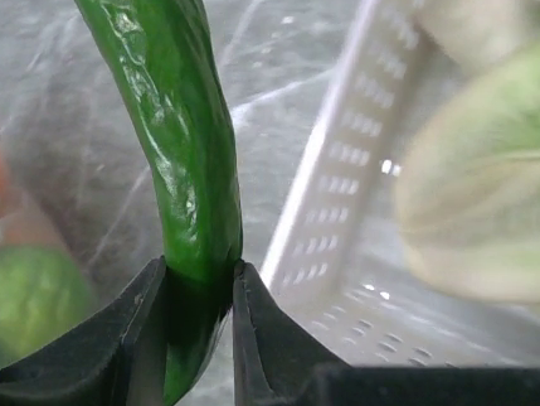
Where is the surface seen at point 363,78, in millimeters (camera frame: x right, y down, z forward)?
(39, -52, 235)

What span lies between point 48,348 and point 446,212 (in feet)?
0.534

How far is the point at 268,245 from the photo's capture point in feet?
1.042

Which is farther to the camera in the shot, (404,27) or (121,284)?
(121,284)

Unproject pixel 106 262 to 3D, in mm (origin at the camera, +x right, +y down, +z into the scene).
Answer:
(-112, 41, 363)

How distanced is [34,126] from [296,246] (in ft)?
0.822

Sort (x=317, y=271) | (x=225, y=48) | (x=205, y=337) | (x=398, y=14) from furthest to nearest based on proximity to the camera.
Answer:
(x=225, y=48)
(x=317, y=271)
(x=398, y=14)
(x=205, y=337)

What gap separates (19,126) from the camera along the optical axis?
39.3 cm

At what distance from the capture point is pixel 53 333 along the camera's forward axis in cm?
27.4

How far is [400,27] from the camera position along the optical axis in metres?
0.242

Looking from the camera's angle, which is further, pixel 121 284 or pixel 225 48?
pixel 121 284

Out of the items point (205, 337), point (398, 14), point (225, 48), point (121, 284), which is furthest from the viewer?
point (121, 284)

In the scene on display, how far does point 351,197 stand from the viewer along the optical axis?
272 mm

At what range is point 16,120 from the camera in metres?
0.394

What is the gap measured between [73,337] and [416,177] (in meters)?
0.166

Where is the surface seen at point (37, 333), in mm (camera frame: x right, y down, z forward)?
(-119, 66, 268)

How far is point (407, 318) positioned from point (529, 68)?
0.448 ft

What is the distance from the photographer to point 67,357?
78 millimetres

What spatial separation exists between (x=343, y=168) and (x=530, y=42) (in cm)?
8.7

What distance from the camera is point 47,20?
1.254 feet

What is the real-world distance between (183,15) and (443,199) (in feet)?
0.422

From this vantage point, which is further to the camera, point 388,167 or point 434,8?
point 388,167

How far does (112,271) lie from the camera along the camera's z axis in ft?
1.186
